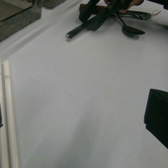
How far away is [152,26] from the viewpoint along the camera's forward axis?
0.39 meters

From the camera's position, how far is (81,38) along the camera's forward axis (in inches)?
11.05

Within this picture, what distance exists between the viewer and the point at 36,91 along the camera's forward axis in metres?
0.18

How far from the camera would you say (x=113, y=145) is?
0.521 ft

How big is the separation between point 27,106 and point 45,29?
168mm

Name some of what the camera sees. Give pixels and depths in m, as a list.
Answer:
- fork (145, 14): 0.411 m
- dark spoon (131, 29): 0.326 m

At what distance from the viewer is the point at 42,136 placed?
5.62 inches

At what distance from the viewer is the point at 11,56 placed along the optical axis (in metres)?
0.20

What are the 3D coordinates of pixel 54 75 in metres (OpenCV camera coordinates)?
(-0.039, -0.011, 0.201)

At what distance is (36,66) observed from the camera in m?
0.20

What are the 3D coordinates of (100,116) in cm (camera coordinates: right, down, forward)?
(1.8, 3.7, 17.8)

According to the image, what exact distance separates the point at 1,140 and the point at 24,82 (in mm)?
74

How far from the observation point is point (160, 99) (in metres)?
0.08

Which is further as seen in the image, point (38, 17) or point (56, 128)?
point (38, 17)

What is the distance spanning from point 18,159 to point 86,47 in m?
0.20

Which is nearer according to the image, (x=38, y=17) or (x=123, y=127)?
(x=123, y=127)

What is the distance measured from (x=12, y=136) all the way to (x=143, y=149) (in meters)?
0.13

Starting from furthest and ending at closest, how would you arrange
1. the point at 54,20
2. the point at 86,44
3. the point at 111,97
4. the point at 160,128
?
1. the point at 54,20
2. the point at 86,44
3. the point at 111,97
4. the point at 160,128
